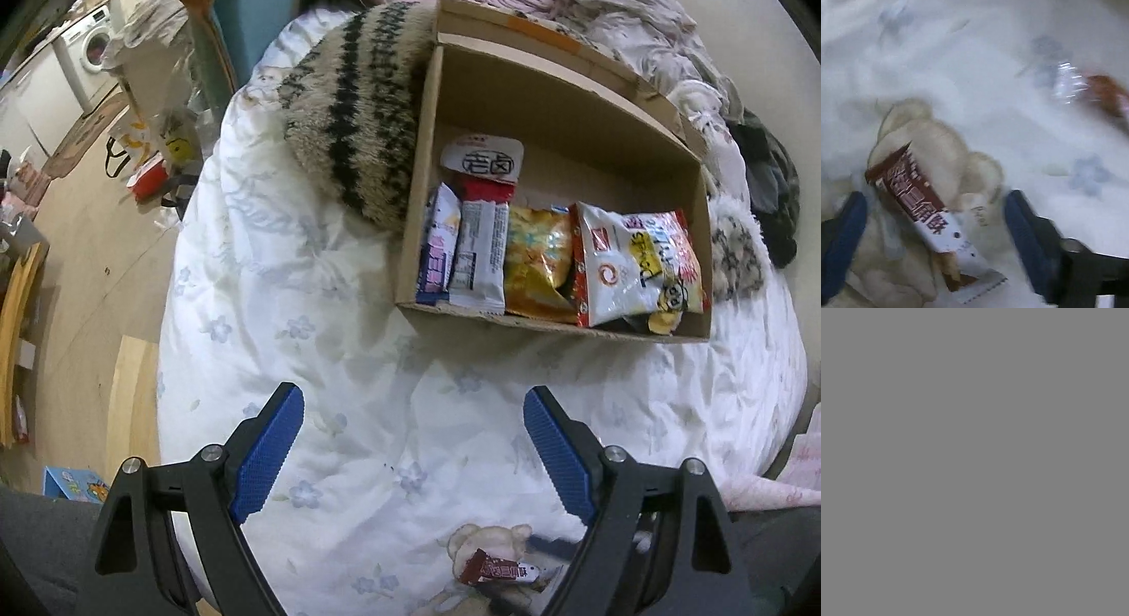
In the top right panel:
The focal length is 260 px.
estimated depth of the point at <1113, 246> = 0.12 meters
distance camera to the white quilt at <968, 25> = 0.13 meters
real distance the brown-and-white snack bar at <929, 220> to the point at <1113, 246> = 0.10 meters
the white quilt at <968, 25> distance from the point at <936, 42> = 0.02 meters
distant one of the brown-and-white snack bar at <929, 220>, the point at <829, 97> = the point at <829, 97>
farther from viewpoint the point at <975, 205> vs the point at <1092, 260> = the point at <975, 205>
